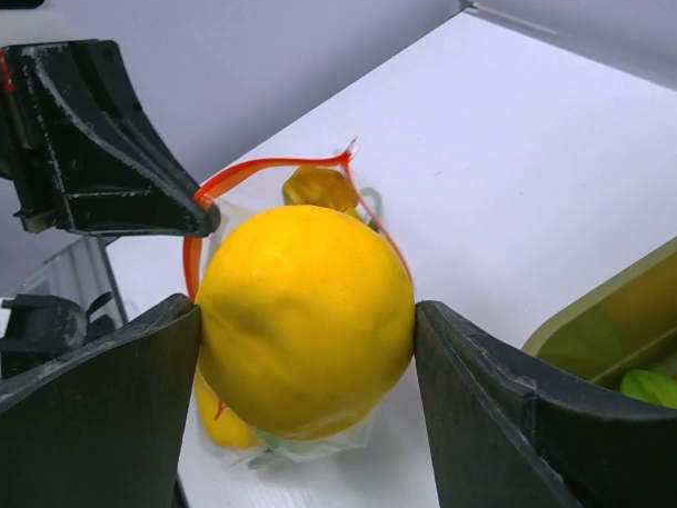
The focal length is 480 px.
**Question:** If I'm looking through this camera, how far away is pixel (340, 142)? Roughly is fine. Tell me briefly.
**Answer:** I'd estimate 70 centimetres.

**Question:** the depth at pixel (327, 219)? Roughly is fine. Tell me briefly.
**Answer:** Pixel (327, 219) sits about 14 centimetres away.

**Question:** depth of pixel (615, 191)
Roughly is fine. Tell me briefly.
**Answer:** I'd estimate 52 centimetres.

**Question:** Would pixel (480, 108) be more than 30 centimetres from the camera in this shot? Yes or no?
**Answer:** yes

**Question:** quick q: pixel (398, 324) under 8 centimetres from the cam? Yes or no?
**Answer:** no

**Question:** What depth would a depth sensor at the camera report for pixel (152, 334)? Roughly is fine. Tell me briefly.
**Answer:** 10 centimetres, roughly.

